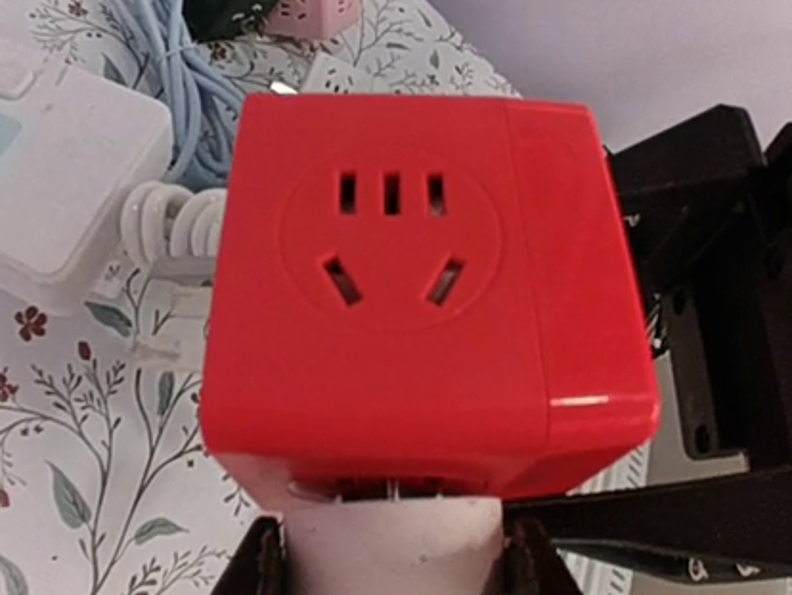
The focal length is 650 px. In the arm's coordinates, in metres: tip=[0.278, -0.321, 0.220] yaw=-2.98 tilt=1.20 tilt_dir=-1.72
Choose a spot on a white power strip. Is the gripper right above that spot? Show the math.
White power strip: pixel (2, 154)
Where the gripper would land: (396, 554)
Error right in the picture ≈ -0.081 m
Error up in the picture ≈ 0.111 m
Picture right, in the arm's axes = (cos(yaw), sin(yaw)) = (cos(-2.98), sin(-2.98)) = (-0.987, -0.161)
Picture up, in the arm's axes = (-sin(yaw), cos(yaw)) = (0.161, -0.987)
Move = error right × picture right + error up × picture up = -0.081 × (-0.987, -0.161) + 0.111 × (0.161, -0.987) = (0.098, -0.097) m
New position = tip + move = (0.278, -0.321) + (0.098, -0.097) = (0.376, -0.418) m
Distance to move = √(0.098² + (-0.097)²) = 0.138 m
Lined up (within 0.02 m)? 0.138 ≥ 0.02, so no
